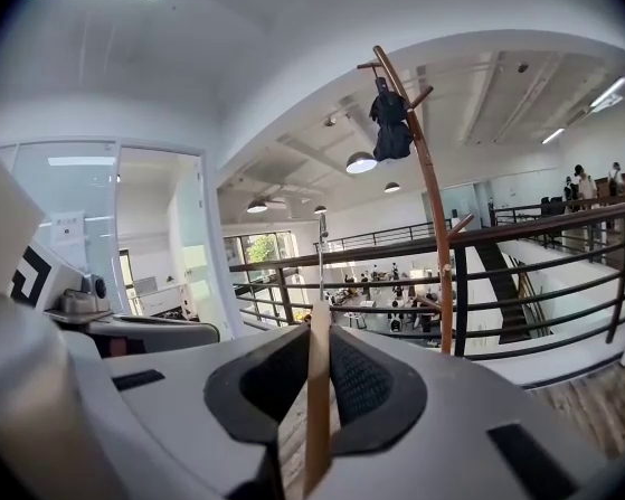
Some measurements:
Could you check if the spot at column 413, row 200 is closer to the camera than 2 metres?

nope

In the actual world, the spot at column 409, row 173 is how far from the spot at column 289, row 182? Tell me briefly.

Estimated: 4.18 metres.

Which lies at the greater depth: the spot at column 257, row 92 or the spot at column 289, row 182? Tell me briefly.

The spot at column 289, row 182, it's more distant.

Judging by depth only, is the spot at column 380, row 184 nearer to the viewer than the spot at column 330, row 90?

nope

